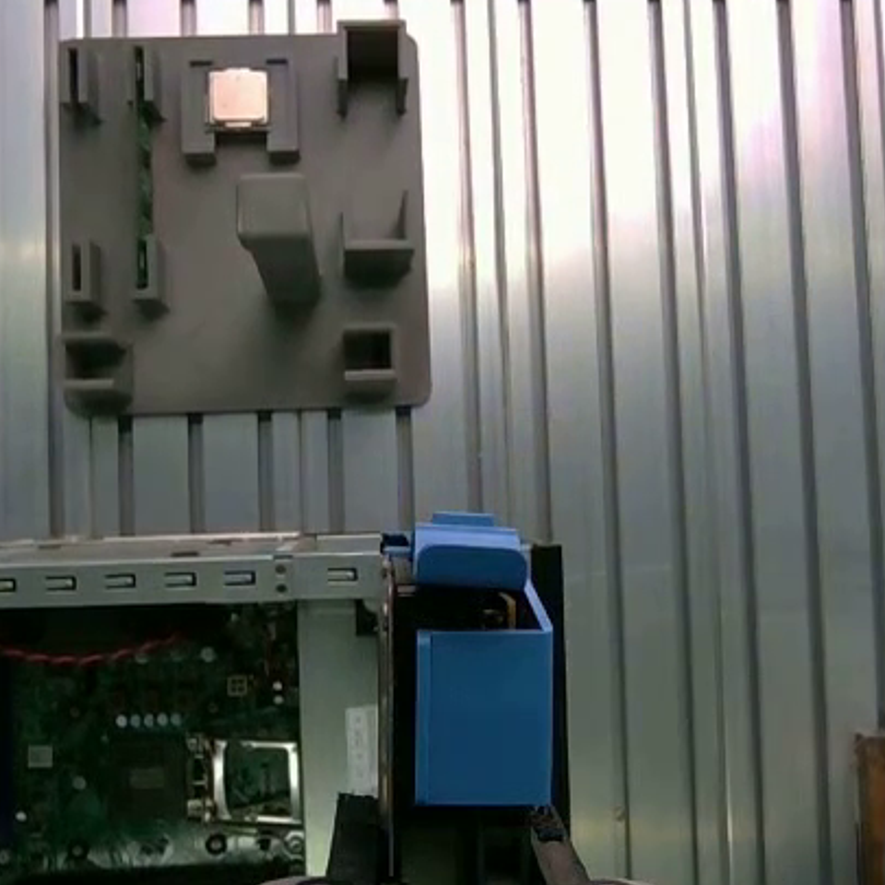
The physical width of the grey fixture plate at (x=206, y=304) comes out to 20 centimeters.
